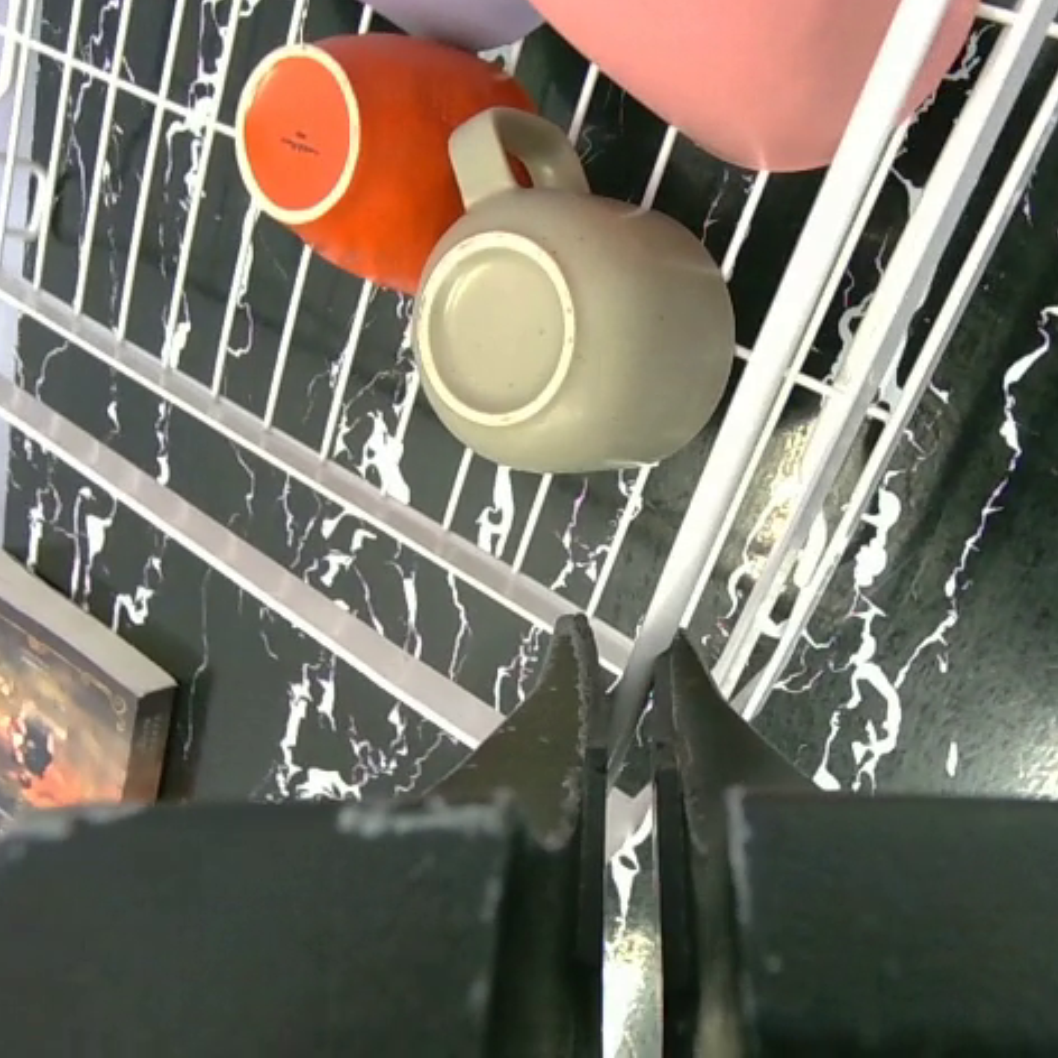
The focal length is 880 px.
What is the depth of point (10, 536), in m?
0.453
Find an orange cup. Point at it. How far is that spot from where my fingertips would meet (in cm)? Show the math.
Where the fingertips would meet: at (634, 644), depth ≈ 14.9 cm
Orange cup: at (350, 117), depth ≈ 18.7 cm
Forward = object depth − fingertip depth = 18.7 − 14.9 = 3.8 cm
Right of the fingertips ≈ -6.1 cm
Down from the fingertips ≈ -10.8 cm
Straight-line distance = √(forward² + right² + down²) = √(3.8² + (-6.1)² + (-10.8)²) = 13.0 cm
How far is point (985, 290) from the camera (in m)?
0.229
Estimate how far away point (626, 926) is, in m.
0.313
